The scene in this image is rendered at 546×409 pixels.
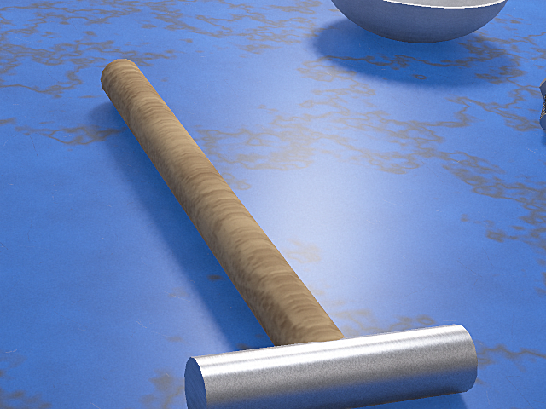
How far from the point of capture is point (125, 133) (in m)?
0.691

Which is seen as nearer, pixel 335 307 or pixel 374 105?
pixel 335 307

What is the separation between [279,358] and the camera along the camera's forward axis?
44.6cm

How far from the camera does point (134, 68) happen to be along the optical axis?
2.348ft

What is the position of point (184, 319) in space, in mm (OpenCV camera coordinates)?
(-37, 48, 515)

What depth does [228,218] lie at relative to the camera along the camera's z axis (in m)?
0.550

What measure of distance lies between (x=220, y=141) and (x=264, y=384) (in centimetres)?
27.4

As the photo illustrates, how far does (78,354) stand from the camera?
48.3cm

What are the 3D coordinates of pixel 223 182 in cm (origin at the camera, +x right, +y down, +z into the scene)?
(-2.4, -1.0, 58.5)

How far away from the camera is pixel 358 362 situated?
0.454 meters

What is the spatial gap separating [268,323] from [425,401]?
2.73 inches

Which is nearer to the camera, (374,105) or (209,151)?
(209,151)

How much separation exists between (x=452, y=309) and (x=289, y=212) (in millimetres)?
112

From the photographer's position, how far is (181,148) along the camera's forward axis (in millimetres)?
615

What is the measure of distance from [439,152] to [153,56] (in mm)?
217

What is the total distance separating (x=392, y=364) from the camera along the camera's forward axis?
1.503 feet

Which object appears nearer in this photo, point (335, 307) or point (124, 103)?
point (335, 307)
